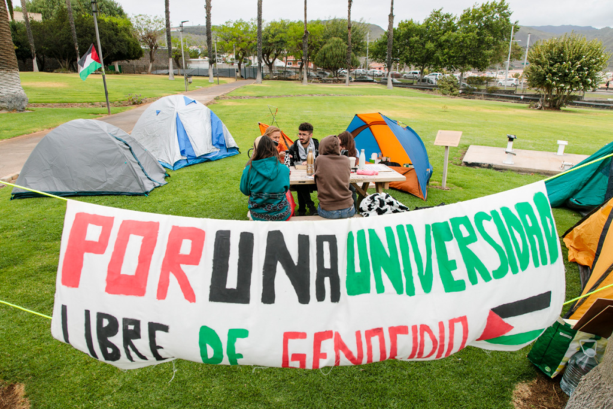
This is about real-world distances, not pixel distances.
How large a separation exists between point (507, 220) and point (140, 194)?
20.9 ft

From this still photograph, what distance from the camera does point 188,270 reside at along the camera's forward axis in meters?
2.06

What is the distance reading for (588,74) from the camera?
2264cm

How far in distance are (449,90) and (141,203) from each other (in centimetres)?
3528

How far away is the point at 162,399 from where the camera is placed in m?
2.71

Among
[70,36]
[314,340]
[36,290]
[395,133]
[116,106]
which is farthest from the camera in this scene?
[70,36]

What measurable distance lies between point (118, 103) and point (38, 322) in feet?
64.5

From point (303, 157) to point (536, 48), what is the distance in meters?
24.8

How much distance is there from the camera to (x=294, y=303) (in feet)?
6.71

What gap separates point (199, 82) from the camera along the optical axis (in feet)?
129

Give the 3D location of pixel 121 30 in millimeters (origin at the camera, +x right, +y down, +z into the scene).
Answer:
(-23742, -22323, 46156)

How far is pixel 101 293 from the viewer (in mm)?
2047

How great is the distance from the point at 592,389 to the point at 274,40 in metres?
59.6

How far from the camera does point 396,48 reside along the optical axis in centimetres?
5162

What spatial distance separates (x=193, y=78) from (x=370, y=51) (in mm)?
29746

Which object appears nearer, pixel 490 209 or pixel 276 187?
pixel 490 209

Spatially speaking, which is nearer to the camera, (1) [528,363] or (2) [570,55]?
(1) [528,363]

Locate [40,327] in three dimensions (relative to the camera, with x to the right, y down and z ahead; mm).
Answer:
(-2532, 1168, 3428)

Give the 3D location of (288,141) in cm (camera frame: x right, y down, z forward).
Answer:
(-42, -152, 863)

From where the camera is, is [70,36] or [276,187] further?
[70,36]

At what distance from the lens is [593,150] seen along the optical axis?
1171cm

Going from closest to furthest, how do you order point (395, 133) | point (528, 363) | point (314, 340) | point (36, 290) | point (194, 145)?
point (314, 340)
point (528, 363)
point (36, 290)
point (395, 133)
point (194, 145)

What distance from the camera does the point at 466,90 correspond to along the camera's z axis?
39.4 m
